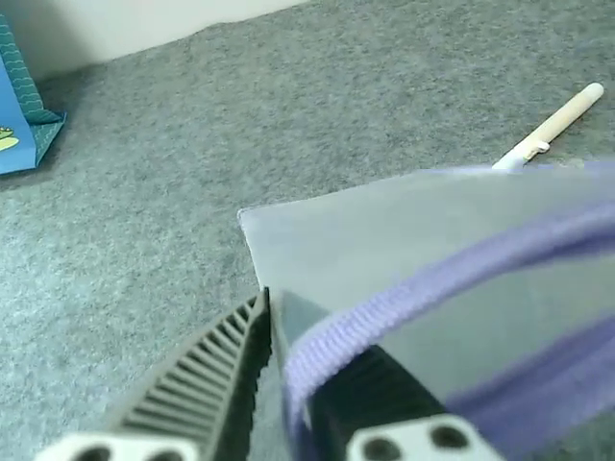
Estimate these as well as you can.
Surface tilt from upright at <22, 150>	52 deg
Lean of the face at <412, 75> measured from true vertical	90 deg
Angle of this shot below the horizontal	55 deg
